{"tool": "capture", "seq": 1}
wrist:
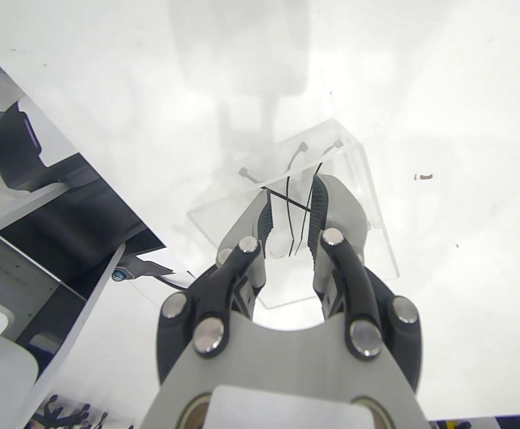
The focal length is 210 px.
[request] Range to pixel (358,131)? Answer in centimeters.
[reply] 11.4 centimeters
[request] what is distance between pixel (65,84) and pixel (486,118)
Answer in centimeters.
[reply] 24.6 centimeters
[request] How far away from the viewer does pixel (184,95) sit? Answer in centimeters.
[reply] 12.0 centimeters
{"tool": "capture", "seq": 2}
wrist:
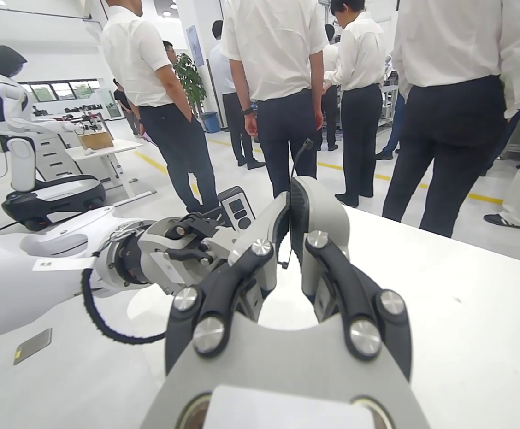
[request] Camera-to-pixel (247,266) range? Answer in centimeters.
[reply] 8.1 centimeters
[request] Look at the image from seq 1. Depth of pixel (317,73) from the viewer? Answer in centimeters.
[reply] 10.0 centimeters
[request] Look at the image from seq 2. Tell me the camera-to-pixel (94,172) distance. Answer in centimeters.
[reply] 307.6 centimeters
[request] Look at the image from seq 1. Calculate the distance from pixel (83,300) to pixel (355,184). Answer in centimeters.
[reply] 65.2 centimeters
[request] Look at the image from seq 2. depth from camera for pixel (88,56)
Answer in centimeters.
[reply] 526.4 centimeters
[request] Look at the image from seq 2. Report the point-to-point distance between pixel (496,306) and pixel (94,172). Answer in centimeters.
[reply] 386.7 centimeters
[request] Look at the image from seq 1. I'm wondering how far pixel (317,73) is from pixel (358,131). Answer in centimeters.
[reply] 4.2 centimeters
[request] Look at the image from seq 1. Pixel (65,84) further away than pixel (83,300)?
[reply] no
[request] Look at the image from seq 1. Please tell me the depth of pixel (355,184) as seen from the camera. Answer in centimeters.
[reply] 13.5 centimeters
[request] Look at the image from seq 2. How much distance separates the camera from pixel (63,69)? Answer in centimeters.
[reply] 509.9 centimeters
